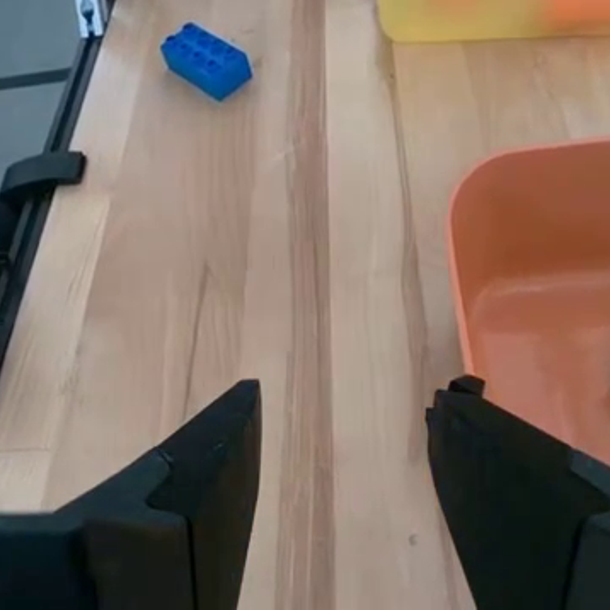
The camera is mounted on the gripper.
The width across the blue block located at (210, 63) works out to 3.5 centimetres.
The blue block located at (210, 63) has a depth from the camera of 37.5 centimetres.
